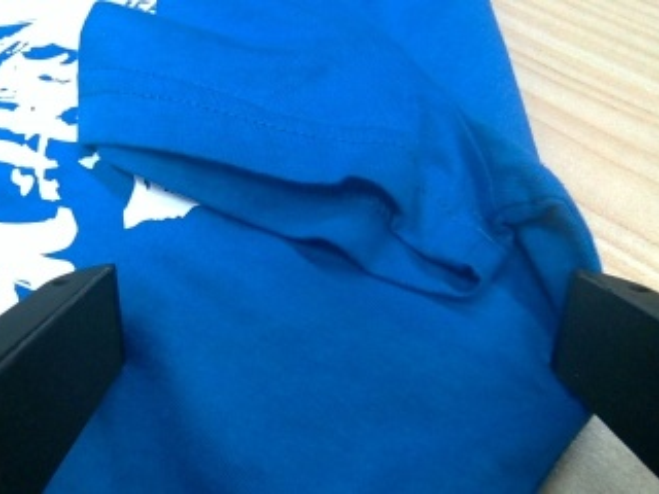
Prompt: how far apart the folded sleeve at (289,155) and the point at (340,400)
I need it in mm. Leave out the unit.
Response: 50

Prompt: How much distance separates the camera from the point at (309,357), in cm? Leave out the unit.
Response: 8.5

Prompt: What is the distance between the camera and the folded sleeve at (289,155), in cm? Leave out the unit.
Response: 9.5

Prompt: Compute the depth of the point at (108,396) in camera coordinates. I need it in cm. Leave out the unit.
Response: 7.9

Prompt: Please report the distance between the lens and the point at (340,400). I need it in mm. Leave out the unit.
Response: 82

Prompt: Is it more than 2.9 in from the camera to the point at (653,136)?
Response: yes

